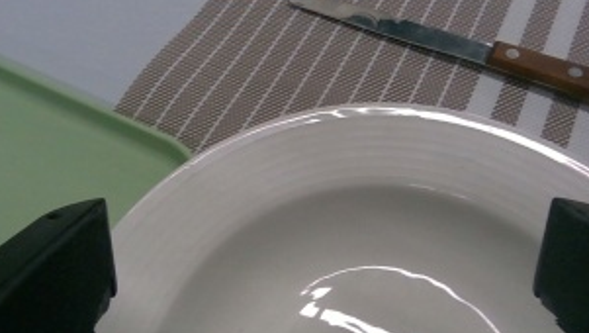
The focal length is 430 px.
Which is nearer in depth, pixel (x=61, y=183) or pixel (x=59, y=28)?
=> pixel (x=61, y=183)
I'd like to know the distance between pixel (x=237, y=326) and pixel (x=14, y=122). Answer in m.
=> 0.156
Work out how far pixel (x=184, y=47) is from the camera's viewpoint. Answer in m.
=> 0.229
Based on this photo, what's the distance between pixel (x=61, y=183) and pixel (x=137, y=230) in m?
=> 0.073
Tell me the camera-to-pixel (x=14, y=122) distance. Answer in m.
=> 0.209
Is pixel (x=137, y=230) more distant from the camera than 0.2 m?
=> Nope.
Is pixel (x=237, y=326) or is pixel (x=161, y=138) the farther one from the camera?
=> pixel (x=161, y=138)
